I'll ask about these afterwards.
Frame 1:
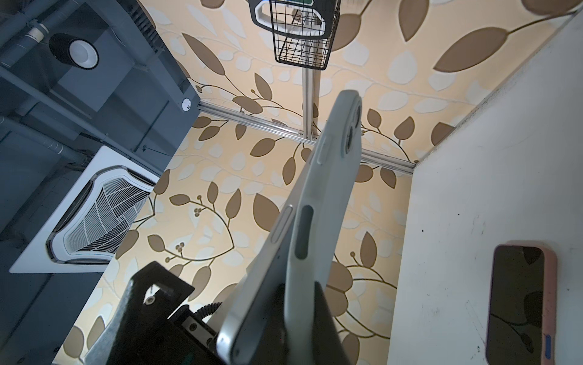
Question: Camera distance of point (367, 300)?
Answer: Around 0.660 meters.

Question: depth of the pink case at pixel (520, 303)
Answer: 0.248 meters or so.

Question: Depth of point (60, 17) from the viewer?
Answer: Roughly 1.288 meters.

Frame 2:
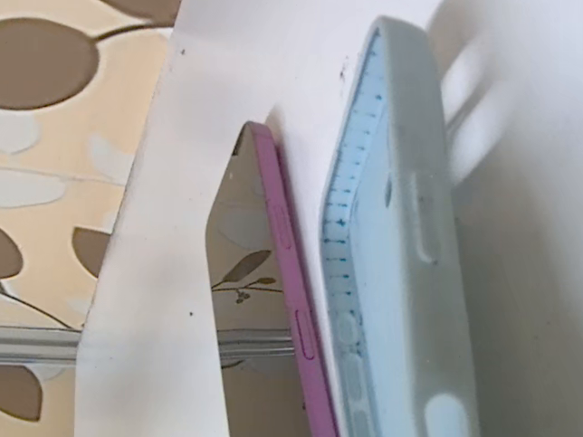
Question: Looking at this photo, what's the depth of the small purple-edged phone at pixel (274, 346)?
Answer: The camera is 0.211 meters from the small purple-edged phone at pixel (274, 346).

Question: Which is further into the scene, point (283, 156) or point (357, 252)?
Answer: point (283, 156)

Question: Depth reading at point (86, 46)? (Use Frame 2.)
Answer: 0.542 meters from the camera.

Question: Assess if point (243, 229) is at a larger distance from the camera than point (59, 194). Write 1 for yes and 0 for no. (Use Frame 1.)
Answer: 0

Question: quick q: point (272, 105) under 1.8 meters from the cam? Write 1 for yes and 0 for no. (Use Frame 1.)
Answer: 1

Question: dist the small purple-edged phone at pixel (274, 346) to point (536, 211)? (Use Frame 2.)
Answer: The distance is about 0.120 meters.

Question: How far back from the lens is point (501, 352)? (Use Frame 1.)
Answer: 0.254 meters, roughly.

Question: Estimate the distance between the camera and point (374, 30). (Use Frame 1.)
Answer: Maybe 0.436 meters.

